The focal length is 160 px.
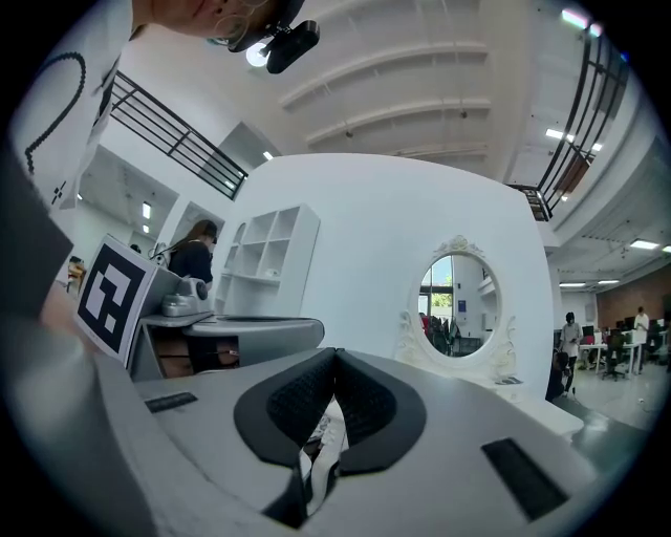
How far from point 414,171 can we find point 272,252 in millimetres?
1354

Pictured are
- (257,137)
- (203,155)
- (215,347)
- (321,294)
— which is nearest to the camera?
(215,347)

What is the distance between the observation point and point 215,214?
248.5cm

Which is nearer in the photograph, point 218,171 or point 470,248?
point 470,248

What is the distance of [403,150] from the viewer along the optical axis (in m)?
3.968

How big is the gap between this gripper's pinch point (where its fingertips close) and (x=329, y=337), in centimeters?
99.0

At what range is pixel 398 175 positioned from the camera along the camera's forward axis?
1173 mm

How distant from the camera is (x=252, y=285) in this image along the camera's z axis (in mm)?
1437

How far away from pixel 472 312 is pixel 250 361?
101.6 centimetres

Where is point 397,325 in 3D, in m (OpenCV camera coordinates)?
(0.363, 0.334, 0.841)

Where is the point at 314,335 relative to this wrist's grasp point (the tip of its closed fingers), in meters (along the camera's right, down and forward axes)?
(-0.010, 0.005, 0.022)

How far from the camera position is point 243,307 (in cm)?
135.5

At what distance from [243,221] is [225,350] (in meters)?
1.830

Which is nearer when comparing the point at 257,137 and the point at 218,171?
the point at 218,171

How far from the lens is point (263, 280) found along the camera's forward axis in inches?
44.06

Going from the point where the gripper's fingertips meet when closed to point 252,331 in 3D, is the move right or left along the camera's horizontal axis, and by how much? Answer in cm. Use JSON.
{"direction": "left", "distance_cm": 4.8}

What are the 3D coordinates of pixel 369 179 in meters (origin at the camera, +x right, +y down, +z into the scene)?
(0.315, -0.786, 1.296)

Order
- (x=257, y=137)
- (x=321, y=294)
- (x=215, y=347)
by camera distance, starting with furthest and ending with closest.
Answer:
(x=257, y=137) → (x=321, y=294) → (x=215, y=347)

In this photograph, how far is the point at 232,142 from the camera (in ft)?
10.782

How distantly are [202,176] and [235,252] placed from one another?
103.93 inches

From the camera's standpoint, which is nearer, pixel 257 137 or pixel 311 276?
pixel 311 276

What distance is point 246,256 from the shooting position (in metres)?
1.415

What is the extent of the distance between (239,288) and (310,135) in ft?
16.632

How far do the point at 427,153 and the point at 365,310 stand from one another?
203.27 inches

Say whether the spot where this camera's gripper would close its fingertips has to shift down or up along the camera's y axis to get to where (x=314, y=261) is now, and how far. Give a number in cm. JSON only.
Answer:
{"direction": "up", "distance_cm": 10.0}

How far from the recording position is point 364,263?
1.067 metres

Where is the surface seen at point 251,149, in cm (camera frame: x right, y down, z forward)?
(-253.0, -358.8, 382.1)
